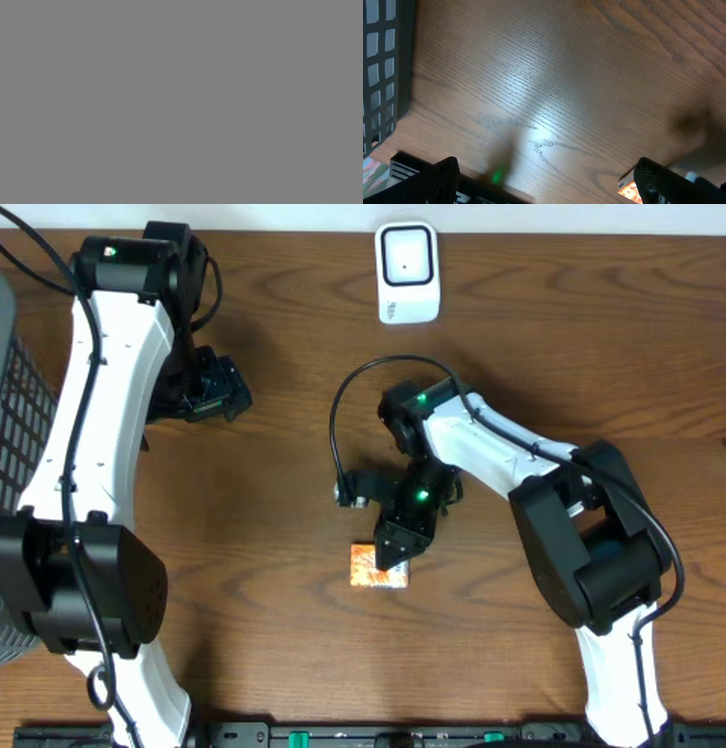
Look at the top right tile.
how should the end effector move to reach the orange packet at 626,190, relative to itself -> 14.2 centimetres to the right, 20.9 centimetres down, 15.0 centimetres forward
